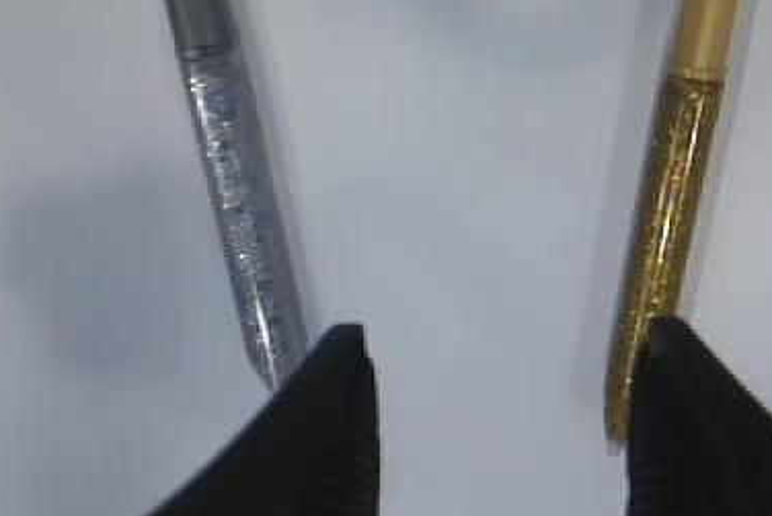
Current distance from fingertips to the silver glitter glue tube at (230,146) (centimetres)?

15.6cm.

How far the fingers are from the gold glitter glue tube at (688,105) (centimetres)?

11.9cm.

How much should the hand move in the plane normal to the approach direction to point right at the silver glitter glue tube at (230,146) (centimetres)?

Left 6.6cm and down 3.6cm.

